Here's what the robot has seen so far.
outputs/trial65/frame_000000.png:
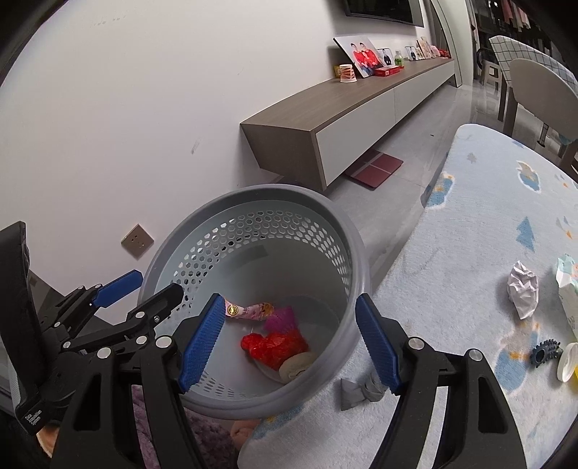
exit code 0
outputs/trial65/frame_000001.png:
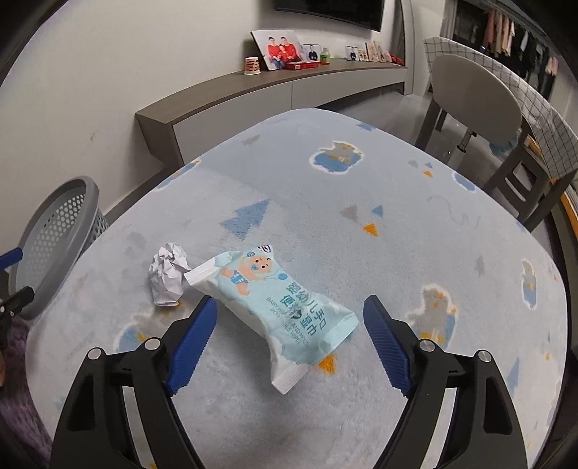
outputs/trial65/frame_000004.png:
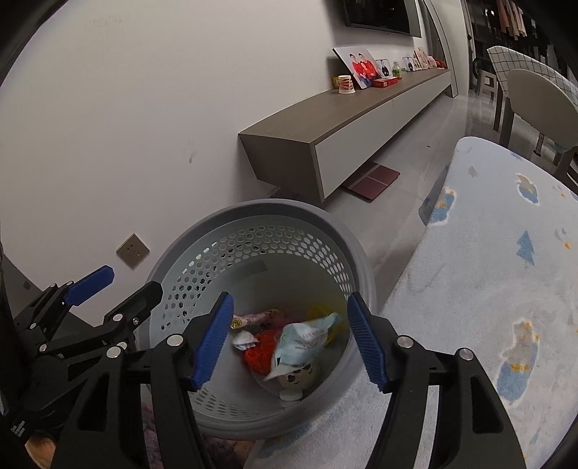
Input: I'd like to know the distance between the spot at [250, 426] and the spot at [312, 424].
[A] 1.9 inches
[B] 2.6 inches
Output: A
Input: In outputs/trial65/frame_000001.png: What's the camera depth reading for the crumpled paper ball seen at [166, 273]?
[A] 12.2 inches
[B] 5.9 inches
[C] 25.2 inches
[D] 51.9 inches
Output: B
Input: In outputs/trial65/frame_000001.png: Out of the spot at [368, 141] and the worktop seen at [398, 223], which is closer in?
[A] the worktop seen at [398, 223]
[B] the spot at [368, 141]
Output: A
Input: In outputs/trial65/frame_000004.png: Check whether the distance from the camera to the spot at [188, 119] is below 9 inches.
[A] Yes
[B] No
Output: B
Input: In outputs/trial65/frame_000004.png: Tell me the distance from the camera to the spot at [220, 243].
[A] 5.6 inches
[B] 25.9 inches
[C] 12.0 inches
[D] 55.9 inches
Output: C
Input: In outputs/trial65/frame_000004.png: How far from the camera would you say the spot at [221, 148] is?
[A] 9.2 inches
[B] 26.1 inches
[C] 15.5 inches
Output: B
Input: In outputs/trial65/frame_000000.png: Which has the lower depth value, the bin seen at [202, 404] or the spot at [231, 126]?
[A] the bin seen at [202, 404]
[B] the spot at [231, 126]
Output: A
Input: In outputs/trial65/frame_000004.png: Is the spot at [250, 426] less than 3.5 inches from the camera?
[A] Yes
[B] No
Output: B
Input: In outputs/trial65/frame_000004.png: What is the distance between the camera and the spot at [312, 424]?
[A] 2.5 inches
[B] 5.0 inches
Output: B
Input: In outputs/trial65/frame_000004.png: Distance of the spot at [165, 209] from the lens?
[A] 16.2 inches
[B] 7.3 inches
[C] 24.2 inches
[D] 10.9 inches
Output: C
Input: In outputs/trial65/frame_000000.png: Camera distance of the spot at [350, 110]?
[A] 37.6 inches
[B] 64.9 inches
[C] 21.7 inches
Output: C
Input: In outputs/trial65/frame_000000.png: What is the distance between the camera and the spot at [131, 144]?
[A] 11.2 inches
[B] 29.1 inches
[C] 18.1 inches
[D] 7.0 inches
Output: C
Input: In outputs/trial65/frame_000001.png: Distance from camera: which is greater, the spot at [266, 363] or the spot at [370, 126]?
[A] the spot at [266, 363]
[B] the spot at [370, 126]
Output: B
